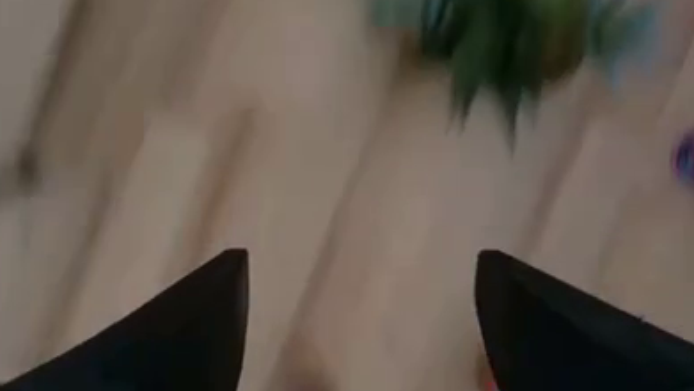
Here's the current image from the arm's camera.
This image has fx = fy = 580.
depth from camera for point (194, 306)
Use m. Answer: 0.08 m.
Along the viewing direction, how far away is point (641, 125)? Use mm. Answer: 405 mm.
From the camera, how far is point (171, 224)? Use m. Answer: 0.37 m.
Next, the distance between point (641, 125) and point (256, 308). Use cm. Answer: 29 cm.
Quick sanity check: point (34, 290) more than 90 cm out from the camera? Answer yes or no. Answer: No.
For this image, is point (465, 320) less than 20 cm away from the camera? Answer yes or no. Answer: No.
